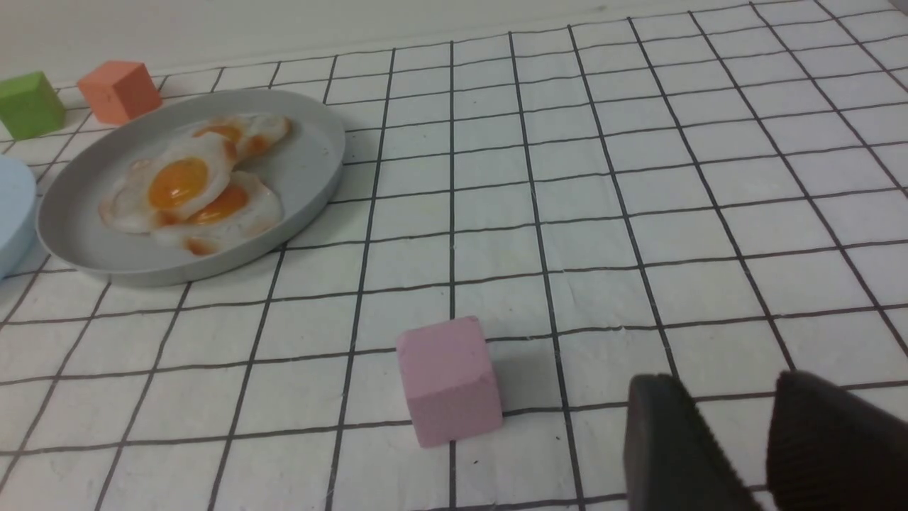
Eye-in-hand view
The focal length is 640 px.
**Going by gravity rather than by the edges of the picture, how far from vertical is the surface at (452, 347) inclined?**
Around 89°.

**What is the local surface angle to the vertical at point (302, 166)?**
Around 89°.

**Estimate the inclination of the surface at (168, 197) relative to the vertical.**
Around 70°.

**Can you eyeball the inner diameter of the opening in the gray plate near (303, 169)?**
Around 0.178 m.

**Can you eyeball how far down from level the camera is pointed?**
Around 43°.

